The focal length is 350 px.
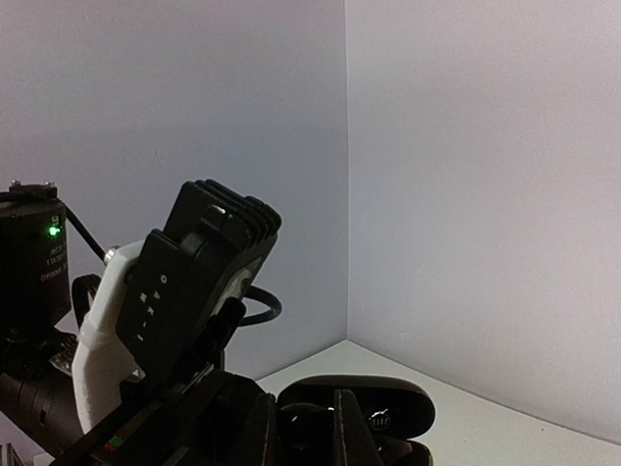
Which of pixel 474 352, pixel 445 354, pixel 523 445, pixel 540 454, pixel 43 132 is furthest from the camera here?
pixel 445 354

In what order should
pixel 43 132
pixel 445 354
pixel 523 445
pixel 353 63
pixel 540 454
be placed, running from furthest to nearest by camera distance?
pixel 353 63
pixel 445 354
pixel 523 445
pixel 540 454
pixel 43 132

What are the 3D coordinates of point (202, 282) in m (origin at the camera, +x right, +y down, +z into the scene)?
(-0.024, 0.011, 0.074)

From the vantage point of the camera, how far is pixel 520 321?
1.684 feet

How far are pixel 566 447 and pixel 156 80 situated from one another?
2.804ft

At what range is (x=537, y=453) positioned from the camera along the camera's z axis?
391 millimetres

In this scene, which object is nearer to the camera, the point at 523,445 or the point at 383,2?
the point at 523,445

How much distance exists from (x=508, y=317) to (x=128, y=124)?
675mm

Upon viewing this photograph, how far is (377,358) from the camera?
2.381 feet

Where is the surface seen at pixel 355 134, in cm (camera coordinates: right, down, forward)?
(9.4, -20.8, 71.4)

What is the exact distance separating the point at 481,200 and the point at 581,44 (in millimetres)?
309

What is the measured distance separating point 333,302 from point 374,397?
67.6cm

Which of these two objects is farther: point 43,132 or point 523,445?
point 523,445

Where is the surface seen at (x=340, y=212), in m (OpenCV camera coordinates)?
(0.063, -0.043, 0.745)

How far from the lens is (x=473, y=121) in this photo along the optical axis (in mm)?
522

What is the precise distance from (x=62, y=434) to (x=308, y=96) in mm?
649

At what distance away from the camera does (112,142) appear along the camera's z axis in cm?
42.3

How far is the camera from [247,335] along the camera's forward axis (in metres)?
0.63

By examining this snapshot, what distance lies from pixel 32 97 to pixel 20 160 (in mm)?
84

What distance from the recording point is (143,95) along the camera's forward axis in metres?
0.44

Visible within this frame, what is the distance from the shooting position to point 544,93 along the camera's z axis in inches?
16.67

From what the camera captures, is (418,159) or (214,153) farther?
(418,159)

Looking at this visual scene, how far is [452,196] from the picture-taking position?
58.0cm
